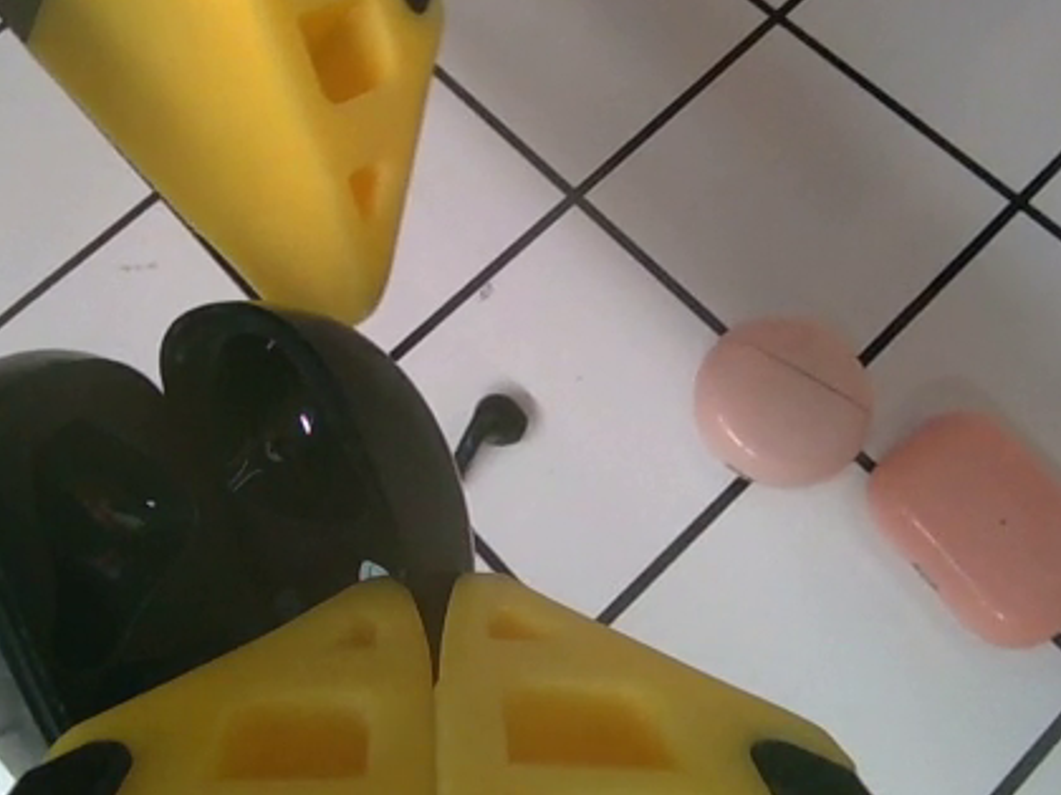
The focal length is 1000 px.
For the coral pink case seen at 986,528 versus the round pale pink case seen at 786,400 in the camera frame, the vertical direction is down.
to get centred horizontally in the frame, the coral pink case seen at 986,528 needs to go left.
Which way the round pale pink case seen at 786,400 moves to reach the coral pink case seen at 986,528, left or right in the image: right.
